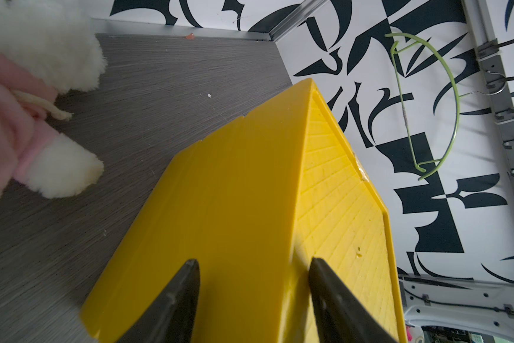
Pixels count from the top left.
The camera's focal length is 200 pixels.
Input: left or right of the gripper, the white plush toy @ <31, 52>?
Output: left
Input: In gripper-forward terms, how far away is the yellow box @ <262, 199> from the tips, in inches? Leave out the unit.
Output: 1.0
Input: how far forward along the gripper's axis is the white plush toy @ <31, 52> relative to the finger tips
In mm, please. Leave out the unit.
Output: 99
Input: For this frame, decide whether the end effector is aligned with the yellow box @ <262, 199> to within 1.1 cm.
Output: no
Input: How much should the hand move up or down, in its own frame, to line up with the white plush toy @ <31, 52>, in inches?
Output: up 3.4
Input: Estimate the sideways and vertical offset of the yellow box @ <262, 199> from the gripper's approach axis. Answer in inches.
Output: right 0.2 and up 0.8
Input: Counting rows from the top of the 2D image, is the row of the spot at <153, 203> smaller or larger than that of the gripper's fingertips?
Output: smaller
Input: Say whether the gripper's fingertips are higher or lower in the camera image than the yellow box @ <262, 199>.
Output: lower
